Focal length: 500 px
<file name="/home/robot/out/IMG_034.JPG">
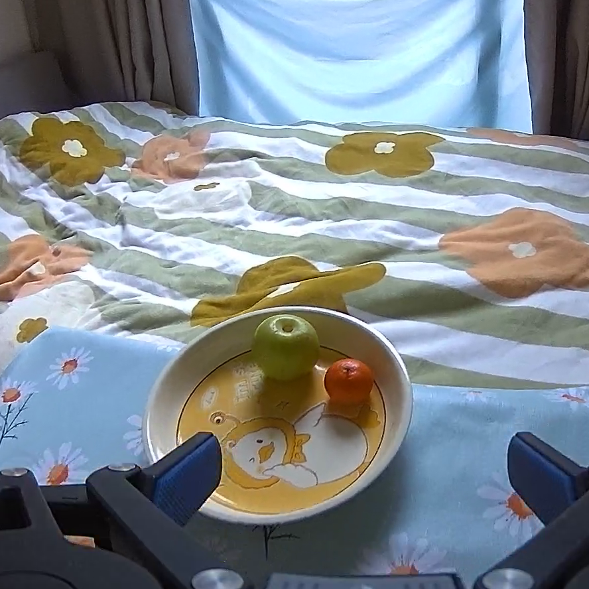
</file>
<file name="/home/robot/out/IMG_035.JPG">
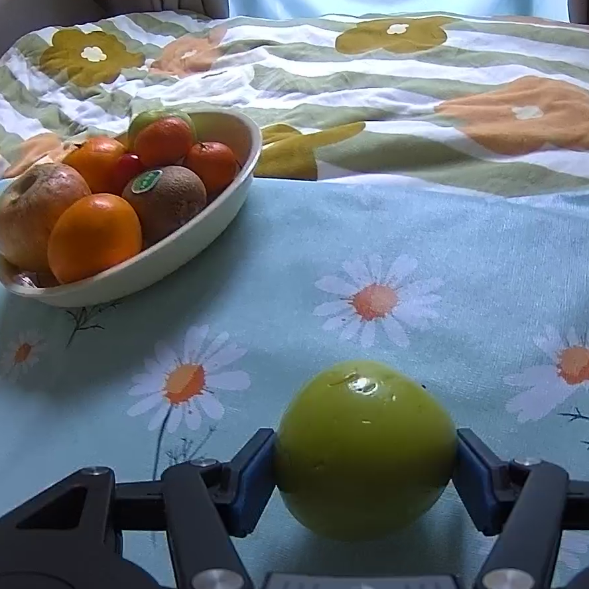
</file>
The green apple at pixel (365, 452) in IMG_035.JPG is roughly 4.6cm across.
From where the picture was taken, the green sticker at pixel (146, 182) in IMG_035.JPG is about 26.5cm away.
